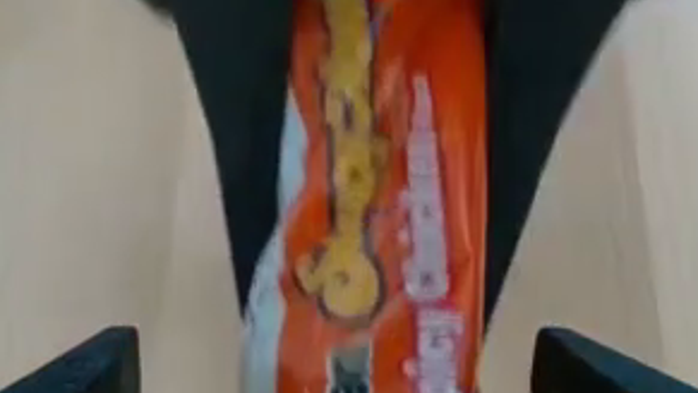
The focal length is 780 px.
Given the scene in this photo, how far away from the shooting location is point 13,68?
25.5 centimetres

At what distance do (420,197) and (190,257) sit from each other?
0.451 feet

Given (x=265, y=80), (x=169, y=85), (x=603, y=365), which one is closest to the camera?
(x=603, y=365)

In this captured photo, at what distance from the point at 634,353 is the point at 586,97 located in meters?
0.086

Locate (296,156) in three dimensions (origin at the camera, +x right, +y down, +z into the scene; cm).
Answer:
(-0.8, -0.6, 11.2)

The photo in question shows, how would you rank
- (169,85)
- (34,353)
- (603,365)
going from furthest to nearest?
(169,85) > (34,353) > (603,365)

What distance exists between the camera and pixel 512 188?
0.430 ft

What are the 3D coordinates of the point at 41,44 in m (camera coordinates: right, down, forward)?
(-0.106, -0.053, 0.260)

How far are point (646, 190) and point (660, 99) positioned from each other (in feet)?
0.115

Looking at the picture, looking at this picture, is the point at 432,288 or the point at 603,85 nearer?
the point at 432,288

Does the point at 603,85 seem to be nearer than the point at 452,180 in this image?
No

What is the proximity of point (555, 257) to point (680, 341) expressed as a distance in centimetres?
4.2

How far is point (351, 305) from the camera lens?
0.342 feet

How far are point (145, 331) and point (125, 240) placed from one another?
0.097ft

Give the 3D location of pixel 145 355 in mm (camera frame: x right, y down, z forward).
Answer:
(-59, 46, 218)

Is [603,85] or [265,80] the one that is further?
[603,85]

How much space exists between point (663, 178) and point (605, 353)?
174 millimetres

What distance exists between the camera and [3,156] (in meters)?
0.240

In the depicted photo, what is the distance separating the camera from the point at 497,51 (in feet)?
0.406

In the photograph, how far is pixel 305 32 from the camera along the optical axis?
0.380 feet

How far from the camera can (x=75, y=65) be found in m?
0.257

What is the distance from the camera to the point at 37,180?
0.780 ft

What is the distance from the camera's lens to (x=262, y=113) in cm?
11.9
